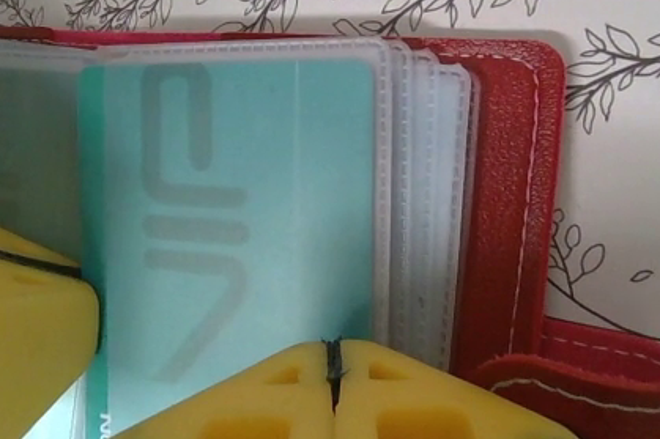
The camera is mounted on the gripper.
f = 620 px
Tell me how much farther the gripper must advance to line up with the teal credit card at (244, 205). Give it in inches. 0.6 inches
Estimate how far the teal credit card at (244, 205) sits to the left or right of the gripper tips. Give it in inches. 0.6 inches to the left
